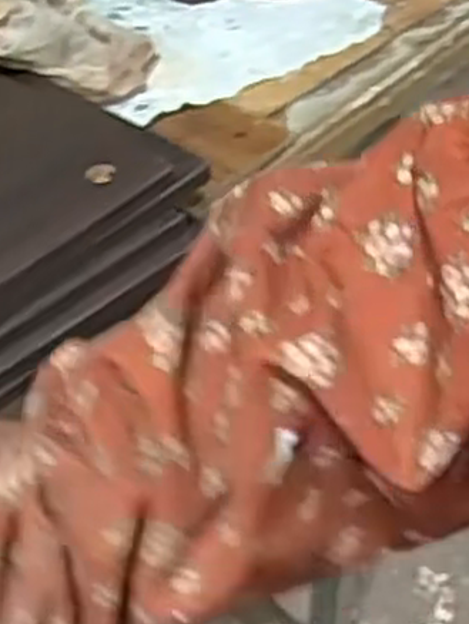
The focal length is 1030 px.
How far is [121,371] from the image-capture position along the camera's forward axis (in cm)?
30.1

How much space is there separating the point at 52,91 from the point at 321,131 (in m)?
0.183

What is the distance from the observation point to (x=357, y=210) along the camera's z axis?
30.1 centimetres

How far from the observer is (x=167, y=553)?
0.307 m

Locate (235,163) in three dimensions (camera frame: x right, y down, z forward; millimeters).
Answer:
(1, -94, 645)

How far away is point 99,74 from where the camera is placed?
2.221ft

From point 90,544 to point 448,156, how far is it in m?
0.149

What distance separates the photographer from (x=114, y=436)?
303mm

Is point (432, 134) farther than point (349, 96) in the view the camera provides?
No

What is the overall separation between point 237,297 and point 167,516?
67 millimetres

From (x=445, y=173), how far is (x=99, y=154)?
0.303 metres

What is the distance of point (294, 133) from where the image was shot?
667 millimetres

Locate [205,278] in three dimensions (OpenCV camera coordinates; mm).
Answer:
(-9, -11, 324)

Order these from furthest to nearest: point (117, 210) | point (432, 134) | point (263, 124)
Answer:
point (263, 124) > point (117, 210) > point (432, 134)

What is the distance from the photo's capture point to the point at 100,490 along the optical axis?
309mm

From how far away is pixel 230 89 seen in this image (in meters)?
0.703

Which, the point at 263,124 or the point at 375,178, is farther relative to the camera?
the point at 263,124

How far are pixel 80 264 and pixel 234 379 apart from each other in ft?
0.796

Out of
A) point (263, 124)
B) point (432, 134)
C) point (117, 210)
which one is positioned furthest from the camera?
point (263, 124)

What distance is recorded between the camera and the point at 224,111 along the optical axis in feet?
2.259

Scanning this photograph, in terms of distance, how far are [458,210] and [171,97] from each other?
0.451 meters

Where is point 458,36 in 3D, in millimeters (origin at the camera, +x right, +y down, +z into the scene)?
(166, -205, 766)

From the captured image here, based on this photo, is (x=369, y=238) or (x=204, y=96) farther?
(x=204, y=96)
